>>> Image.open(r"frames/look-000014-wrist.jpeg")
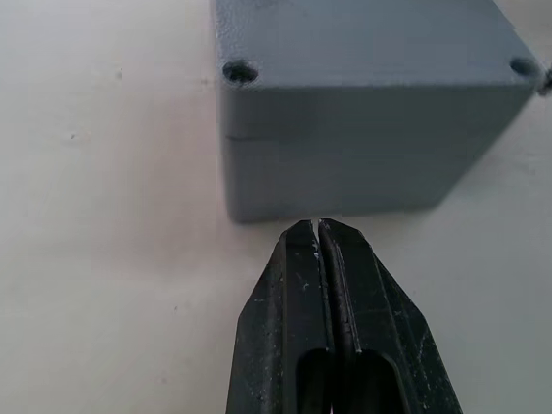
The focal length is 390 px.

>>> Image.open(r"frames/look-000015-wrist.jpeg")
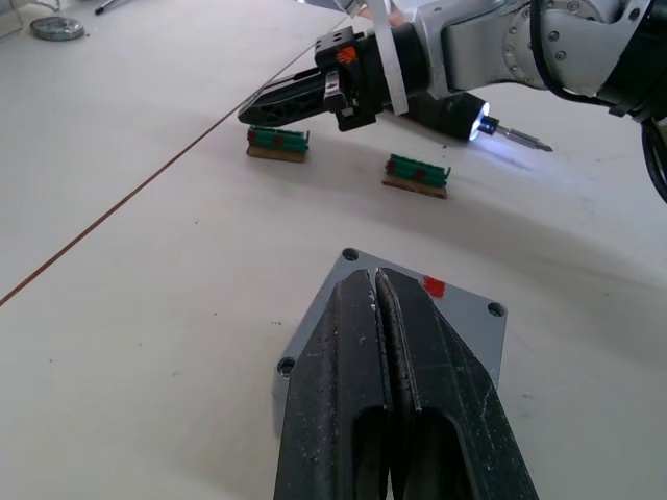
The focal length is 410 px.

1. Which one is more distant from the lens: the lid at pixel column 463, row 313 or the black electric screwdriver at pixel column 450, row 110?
I'd go with the black electric screwdriver.
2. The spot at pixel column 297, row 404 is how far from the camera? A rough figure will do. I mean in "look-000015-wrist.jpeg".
Maybe 0.06m.
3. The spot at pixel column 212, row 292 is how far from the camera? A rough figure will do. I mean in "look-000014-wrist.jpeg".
Maybe 0.11m.
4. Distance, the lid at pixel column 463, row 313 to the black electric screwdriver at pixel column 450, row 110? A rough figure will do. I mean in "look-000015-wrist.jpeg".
That's roughly 0.25m.
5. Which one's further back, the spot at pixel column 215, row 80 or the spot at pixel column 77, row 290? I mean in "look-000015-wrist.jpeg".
The spot at pixel column 215, row 80 sits farther back.
